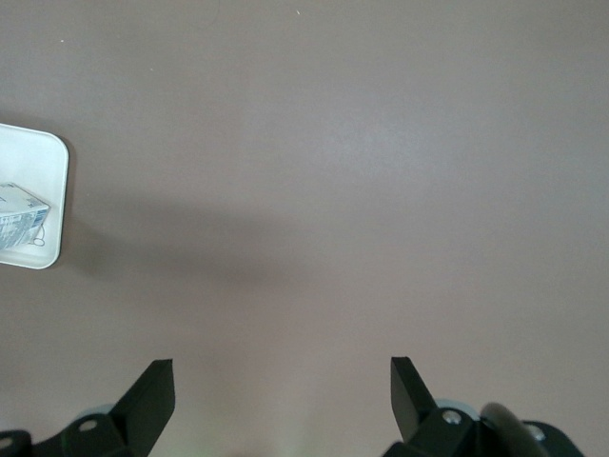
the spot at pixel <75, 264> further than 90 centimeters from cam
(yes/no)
No.
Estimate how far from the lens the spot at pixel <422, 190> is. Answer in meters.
Approximately 0.585 meters.
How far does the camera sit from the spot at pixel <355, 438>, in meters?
Approximately 0.647 meters.
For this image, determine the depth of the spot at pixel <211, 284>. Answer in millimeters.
Approximately 605 millimeters.
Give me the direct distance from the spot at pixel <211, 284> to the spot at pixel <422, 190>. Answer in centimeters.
Approximately 37.2 centimeters.
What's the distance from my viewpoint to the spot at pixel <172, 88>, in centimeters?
Approximately 56.0 centimeters.
